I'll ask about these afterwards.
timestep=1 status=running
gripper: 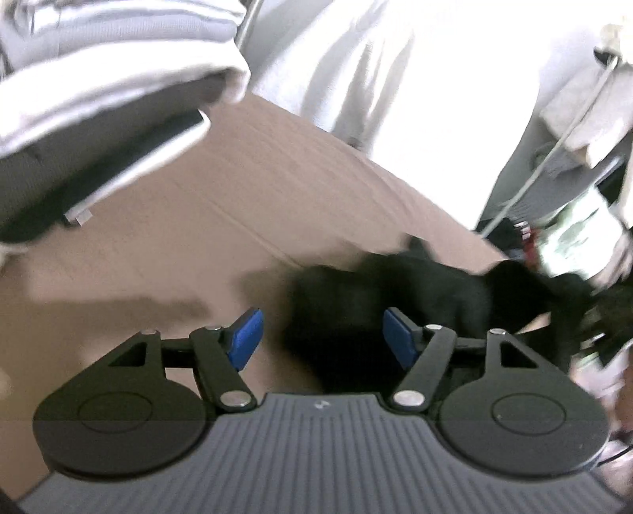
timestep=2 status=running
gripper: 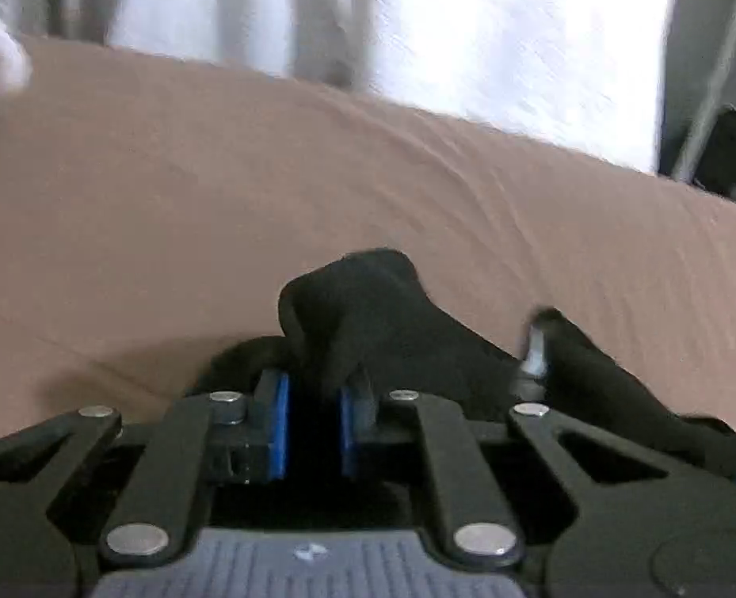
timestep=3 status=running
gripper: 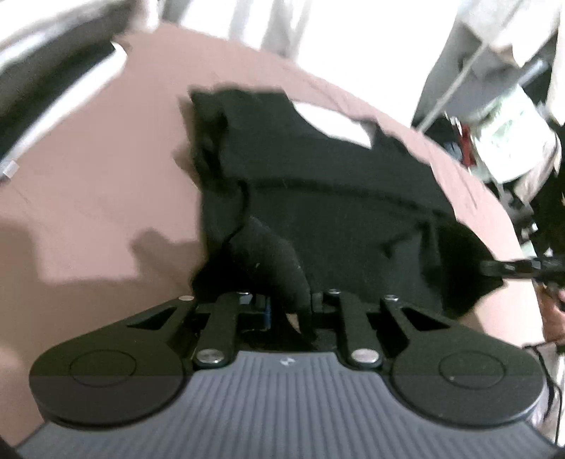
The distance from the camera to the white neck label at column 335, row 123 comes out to 421 millimetres.
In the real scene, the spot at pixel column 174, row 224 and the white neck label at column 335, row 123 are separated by 324 millimetres, point to point.
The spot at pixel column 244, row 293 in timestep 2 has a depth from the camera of 379 millimetres.
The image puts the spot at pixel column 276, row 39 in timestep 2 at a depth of 789 millimetres.
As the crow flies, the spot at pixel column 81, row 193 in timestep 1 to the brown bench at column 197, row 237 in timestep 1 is 151 millimetres.
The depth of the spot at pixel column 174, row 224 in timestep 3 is 230 millimetres.
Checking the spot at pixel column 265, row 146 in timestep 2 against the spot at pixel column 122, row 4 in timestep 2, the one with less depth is the spot at pixel column 265, row 146 in timestep 2.
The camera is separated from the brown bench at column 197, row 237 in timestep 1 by 315 millimetres.
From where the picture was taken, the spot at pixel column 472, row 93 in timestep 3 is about 738 millimetres away.
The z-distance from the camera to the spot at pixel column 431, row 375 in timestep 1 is 73 millimetres.
